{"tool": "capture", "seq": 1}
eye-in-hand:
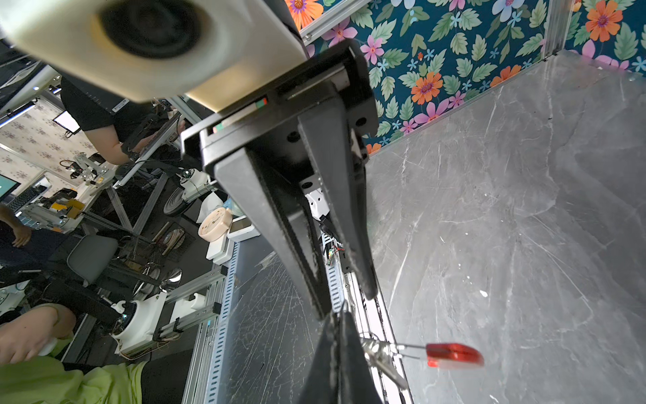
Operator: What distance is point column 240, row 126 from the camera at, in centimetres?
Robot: Around 10.6 cm
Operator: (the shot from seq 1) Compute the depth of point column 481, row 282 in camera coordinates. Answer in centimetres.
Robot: Around 44.2 cm
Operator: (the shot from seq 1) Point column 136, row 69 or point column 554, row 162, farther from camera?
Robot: Point column 554, row 162
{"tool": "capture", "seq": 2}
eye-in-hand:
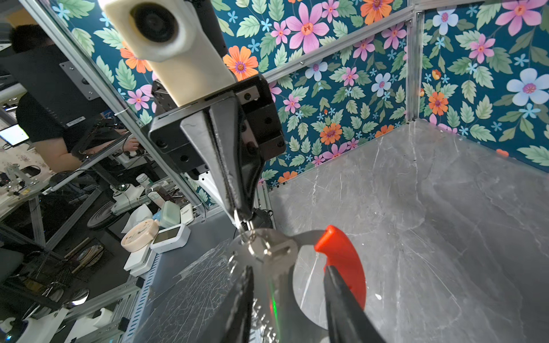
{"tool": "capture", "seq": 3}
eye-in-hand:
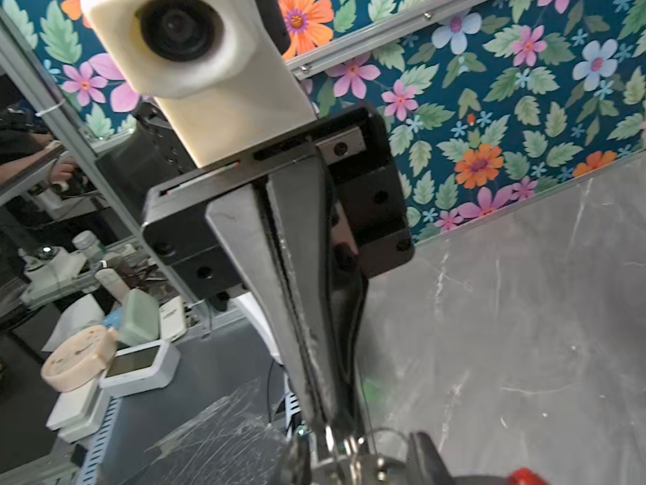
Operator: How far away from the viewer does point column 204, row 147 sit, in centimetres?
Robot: Around 16.4 cm
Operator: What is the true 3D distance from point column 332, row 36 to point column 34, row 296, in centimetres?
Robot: Around 112.7 cm
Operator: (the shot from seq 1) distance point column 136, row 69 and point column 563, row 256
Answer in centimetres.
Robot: Around 58.7 cm
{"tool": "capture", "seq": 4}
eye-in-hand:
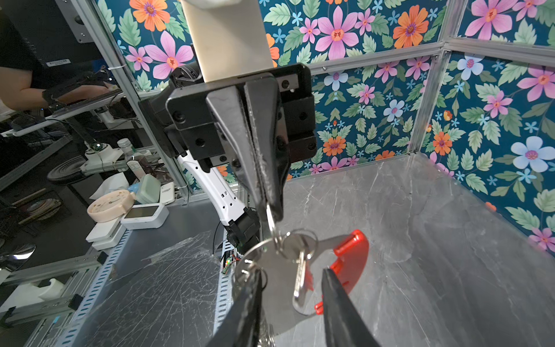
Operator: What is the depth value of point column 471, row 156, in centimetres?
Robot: Around 66.5 cm
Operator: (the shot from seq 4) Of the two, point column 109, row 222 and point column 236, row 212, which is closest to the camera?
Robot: Point column 236, row 212
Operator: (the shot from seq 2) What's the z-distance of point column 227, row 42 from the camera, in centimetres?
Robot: Around 59.6 cm
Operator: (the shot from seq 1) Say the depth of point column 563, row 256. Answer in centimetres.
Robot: Around 40.6 cm
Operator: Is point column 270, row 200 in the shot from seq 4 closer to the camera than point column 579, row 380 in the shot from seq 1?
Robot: Yep
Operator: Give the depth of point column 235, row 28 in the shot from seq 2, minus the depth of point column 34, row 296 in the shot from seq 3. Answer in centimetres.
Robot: -64.9 cm
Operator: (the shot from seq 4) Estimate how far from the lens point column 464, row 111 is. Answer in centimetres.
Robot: Around 66.4 cm
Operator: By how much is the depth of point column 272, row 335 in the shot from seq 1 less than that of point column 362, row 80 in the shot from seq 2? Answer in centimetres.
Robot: 18.9 cm
